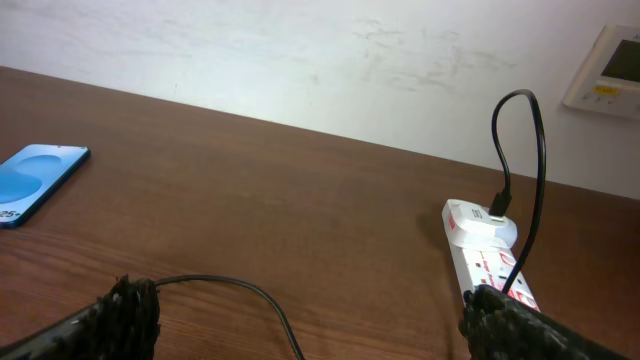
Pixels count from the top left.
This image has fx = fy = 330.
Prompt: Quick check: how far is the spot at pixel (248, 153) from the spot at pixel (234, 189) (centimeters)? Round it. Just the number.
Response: 10

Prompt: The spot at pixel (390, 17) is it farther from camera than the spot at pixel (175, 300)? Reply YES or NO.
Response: YES

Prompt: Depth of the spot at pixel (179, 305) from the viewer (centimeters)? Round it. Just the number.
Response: 27

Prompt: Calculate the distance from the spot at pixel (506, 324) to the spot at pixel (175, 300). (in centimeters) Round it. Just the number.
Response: 27

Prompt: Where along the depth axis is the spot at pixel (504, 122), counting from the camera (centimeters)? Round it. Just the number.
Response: 57

